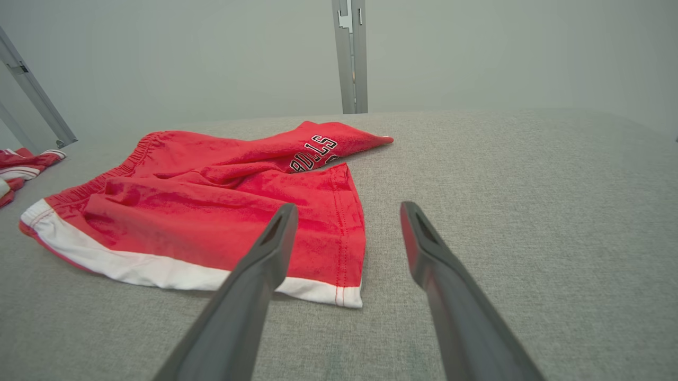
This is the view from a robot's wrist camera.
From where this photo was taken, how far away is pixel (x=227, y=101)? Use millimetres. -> 781
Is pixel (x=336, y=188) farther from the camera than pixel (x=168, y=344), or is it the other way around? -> pixel (x=336, y=188)
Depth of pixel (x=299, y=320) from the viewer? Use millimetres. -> 172
